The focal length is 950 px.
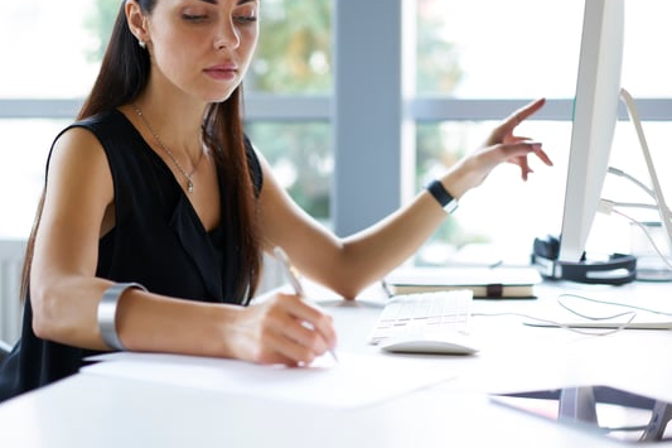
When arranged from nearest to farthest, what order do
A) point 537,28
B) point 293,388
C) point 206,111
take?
point 293,388 → point 206,111 → point 537,28

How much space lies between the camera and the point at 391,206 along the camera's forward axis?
8.58 feet

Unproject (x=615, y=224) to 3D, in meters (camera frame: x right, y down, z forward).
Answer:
(0.70, 0.00, 2.40)

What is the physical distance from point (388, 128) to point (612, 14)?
131 centimetres

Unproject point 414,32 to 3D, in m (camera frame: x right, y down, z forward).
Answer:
(0.22, -0.54, 2.69)

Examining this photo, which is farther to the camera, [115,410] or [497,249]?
[497,249]

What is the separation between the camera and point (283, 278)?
2.68m

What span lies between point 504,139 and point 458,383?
2.80 ft

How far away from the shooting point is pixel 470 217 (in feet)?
8.82

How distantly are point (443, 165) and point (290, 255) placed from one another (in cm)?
96

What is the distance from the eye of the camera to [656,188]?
1513mm

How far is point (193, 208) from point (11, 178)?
1725 mm

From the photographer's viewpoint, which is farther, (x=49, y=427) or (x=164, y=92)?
(x=164, y=92)

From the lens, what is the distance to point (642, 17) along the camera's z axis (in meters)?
2.48

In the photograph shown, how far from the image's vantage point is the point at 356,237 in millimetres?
1908

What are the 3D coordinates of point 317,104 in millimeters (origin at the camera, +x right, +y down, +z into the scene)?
(-55, -351, 2772)

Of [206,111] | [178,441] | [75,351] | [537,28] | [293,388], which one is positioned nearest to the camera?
[178,441]

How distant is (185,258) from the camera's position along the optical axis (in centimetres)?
159

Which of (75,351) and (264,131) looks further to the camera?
(264,131)

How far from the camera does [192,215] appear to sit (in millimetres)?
1624

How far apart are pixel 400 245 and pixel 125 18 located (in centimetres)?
68

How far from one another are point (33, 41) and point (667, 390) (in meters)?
2.56

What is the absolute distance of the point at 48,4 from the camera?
3074mm
